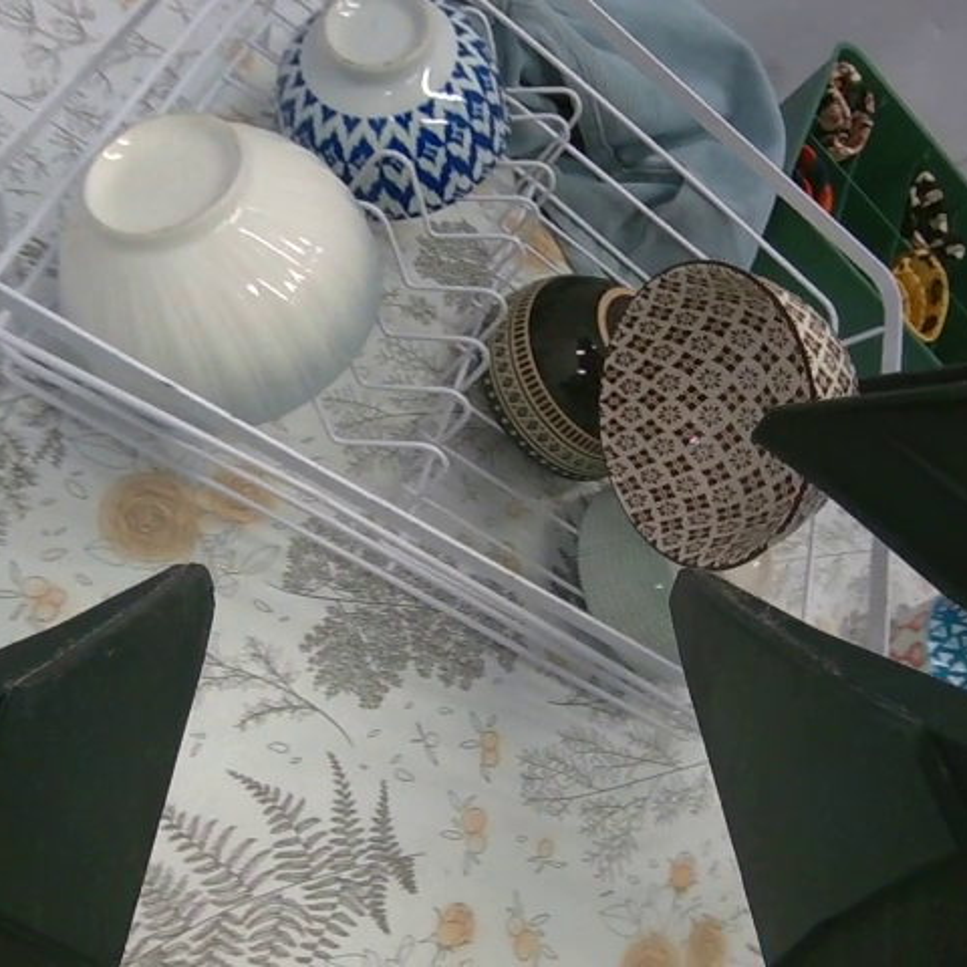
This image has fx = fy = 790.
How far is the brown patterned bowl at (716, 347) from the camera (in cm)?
31.2
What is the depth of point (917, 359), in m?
0.541
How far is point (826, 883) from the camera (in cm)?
9.1
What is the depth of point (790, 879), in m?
0.101
